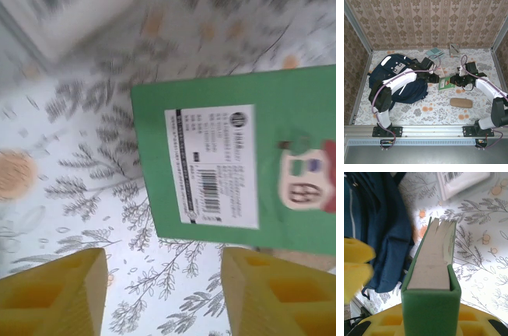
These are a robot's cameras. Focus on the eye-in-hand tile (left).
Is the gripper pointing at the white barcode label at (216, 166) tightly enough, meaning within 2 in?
Yes
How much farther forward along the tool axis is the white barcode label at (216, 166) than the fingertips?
Around 58 mm
